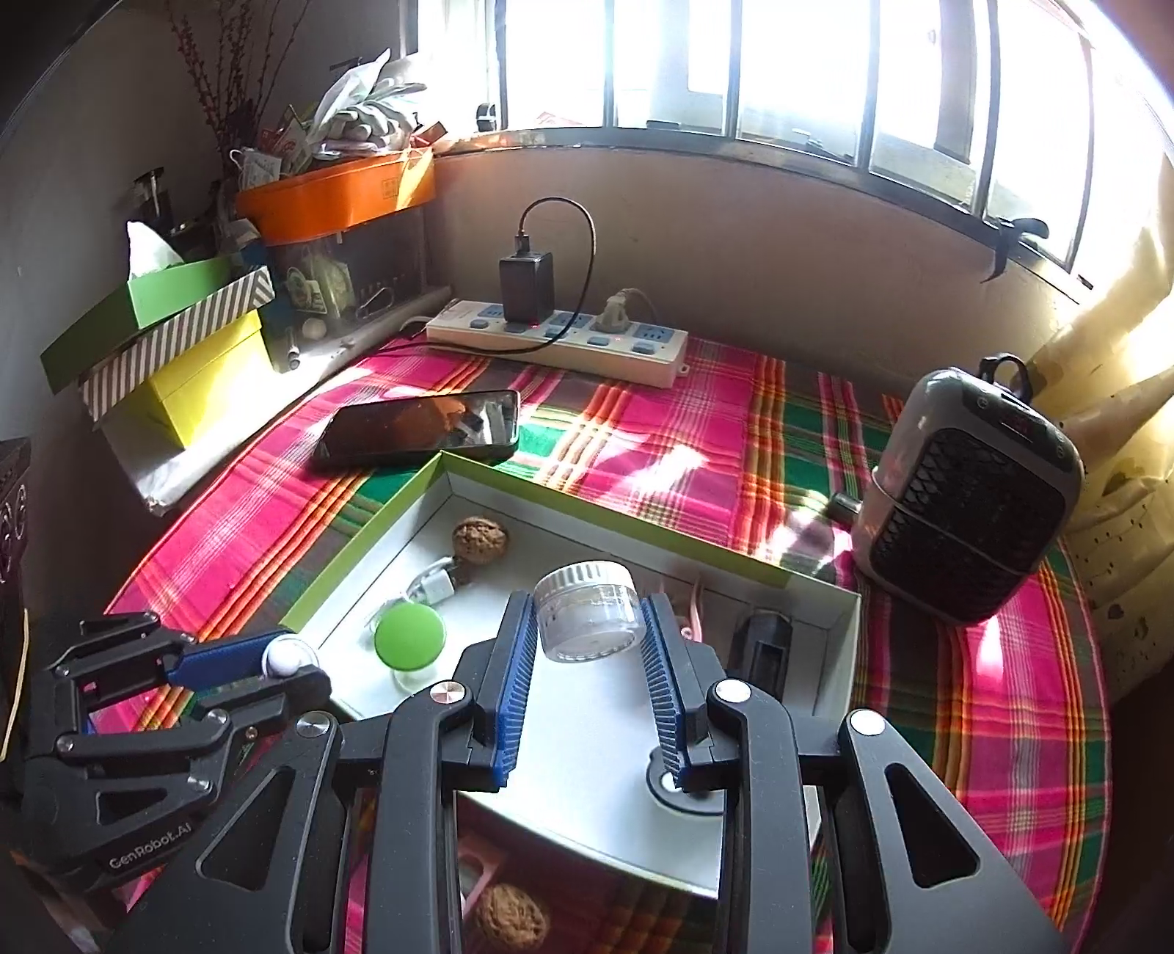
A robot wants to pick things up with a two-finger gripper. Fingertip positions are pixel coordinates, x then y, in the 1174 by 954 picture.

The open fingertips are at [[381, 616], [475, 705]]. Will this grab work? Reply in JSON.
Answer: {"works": true}

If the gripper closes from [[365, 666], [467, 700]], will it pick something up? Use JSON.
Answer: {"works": false, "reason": "blocked"}

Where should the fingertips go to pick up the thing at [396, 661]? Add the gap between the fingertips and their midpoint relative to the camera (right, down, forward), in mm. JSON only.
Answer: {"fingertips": [[368, 630], [491, 685]], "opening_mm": 71, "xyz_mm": [-75, 78, 193]}

